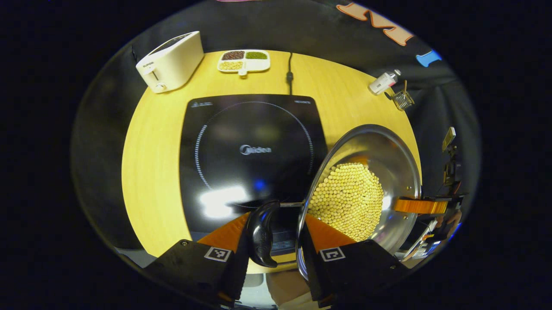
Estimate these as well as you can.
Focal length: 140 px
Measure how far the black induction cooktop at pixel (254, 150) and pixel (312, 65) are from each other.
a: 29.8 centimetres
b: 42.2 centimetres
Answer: b
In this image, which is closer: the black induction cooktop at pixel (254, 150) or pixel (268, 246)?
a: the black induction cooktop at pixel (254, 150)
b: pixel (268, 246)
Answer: b
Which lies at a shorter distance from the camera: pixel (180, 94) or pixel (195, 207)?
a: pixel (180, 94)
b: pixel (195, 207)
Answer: b
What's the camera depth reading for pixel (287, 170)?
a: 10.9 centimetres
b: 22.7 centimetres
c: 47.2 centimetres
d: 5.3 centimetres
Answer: b
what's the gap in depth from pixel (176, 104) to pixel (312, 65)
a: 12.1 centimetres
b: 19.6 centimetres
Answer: a
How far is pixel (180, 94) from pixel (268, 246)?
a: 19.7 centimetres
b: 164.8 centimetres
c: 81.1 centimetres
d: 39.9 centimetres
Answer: d
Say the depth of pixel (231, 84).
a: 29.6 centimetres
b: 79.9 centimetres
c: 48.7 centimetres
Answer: a
